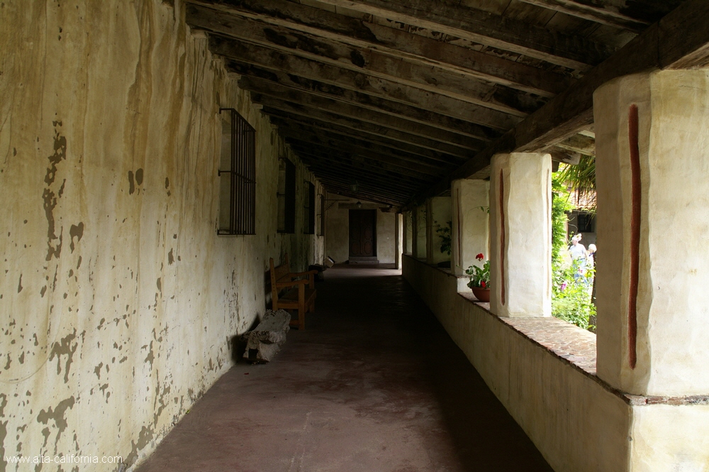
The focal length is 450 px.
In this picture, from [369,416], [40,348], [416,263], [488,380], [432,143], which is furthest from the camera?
[416,263]

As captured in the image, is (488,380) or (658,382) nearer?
(658,382)

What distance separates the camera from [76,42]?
6.66 feet

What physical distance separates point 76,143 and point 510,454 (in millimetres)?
2877

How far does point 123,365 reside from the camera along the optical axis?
8.07 ft

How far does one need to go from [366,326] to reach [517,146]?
12.0ft

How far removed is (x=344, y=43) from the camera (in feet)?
11.0

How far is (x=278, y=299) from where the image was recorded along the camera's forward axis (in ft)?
21.4

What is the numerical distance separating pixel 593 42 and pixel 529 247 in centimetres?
172

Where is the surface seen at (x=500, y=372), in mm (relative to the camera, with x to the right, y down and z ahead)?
(1153, 1078, 3551)

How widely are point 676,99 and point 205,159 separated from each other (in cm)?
316

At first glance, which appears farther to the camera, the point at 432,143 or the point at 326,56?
the point at 432,143

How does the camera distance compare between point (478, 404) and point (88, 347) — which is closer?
point (88, 347)

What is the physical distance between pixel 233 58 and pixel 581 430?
368 cm

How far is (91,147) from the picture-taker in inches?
84.4

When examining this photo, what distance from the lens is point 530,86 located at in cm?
289

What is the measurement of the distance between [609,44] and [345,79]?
2069mm

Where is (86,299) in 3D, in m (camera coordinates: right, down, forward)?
(-1.26, 0.30, 2.12)

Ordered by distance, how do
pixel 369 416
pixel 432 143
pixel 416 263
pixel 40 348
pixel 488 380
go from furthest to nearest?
pixel 416 263 > pixel 432 143 > pixel 488 380 > pixel 369 416 > pixel 40 348

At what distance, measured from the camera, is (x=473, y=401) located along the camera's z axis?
358 centimetres

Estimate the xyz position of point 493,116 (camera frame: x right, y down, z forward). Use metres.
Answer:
(1.18, -1.02, 3.83)

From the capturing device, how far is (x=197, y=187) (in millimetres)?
3533

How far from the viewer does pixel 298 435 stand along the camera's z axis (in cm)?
299
